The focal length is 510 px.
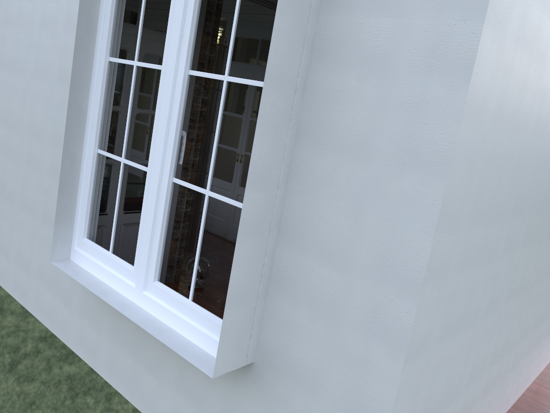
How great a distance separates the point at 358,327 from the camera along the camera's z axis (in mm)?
2060

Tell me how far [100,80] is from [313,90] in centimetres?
148

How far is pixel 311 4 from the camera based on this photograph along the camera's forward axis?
2.06m

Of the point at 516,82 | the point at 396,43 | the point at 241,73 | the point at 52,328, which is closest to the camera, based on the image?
the point at 396,43

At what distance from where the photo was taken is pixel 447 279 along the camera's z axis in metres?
2.07

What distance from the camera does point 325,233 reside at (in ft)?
7.03

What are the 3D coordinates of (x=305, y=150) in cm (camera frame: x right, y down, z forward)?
(13, -24, 219)

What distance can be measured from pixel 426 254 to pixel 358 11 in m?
0.98

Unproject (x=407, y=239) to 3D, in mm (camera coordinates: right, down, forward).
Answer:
(491, 123, 1902)

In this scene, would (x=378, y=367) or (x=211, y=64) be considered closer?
(x=378, y=367)

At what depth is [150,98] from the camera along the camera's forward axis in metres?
4.26

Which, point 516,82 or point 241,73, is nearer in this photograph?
point 516,82

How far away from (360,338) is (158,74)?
9.96 ft

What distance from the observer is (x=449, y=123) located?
1.77 m

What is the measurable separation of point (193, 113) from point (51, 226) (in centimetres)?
159

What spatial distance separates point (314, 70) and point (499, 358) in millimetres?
2156

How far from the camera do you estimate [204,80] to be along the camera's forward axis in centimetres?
458

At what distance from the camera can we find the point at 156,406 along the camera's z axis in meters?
2.95

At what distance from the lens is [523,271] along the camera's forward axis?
3.03 metres

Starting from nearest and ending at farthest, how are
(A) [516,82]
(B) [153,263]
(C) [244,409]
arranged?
(A) [516,82] < (C) [244,409] < (B) [153,263]

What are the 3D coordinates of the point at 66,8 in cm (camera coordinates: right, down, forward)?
(-142, -135, 346)

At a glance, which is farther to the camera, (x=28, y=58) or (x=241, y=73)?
(x=241, y=73)

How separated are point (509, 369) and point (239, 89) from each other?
174 inches
